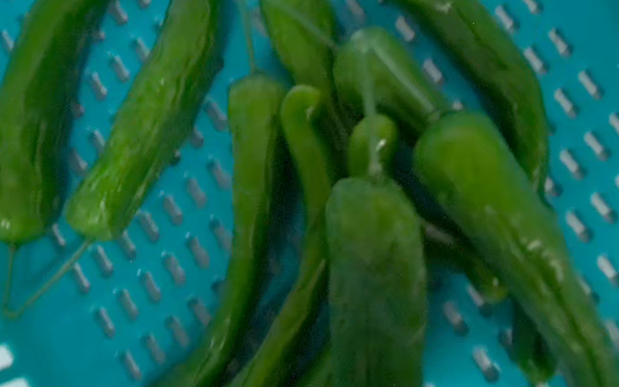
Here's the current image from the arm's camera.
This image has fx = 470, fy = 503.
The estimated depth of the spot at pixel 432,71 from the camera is 141 mm.
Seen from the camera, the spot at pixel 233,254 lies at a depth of 135 mm.
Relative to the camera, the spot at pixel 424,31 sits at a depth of 138 mm.
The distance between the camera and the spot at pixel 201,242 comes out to 152 mm.
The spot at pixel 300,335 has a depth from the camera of 126 mm.
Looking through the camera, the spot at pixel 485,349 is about 128 mm away.
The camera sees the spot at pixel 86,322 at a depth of 155 mm.
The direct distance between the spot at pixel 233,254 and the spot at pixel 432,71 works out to 78 mm.
